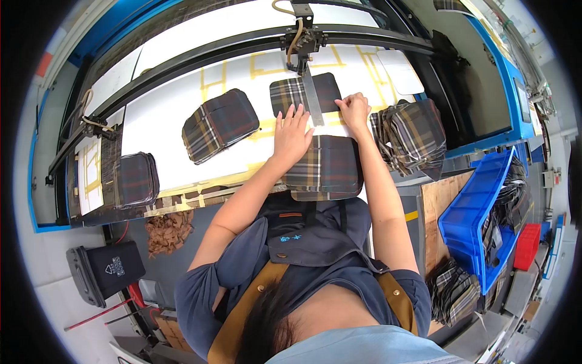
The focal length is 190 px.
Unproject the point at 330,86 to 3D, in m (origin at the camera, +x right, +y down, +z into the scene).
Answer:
(0.086, -0.273, 0.489)

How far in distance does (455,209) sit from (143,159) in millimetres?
1034

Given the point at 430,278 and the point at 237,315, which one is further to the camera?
the point at 430,278

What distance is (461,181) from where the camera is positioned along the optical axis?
53.0cm

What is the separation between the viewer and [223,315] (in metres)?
0.160

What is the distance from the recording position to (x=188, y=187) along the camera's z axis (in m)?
0.446

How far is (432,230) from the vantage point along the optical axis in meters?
0.516

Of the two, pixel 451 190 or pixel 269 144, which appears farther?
pixel 451 190

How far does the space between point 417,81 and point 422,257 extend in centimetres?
63.5

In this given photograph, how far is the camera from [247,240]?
0.277 meters

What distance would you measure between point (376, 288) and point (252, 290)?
0.188 m

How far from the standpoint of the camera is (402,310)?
19.0cm

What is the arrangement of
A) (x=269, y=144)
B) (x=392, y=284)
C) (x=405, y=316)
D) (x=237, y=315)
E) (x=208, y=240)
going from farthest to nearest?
(x=269, y=144), (x=208, y=240), (x=392, y=284), (x=405, y=316), (x=237, y=315)

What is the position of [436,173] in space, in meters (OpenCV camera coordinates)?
(0.424, -0.022, 0.470)

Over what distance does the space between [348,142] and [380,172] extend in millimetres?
128

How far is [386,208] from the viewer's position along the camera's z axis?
38.2 centimetres

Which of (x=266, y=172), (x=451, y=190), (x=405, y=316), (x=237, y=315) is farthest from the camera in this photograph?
(x=451, y=190)

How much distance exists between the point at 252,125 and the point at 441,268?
76.9 cm

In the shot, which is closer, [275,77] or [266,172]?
[266,172]

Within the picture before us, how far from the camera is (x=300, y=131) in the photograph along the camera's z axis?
448 millimetres

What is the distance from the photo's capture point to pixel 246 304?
0.574ft

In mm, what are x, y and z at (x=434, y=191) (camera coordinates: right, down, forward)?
(466, 36, 524)

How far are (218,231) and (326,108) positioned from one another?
0.414 m
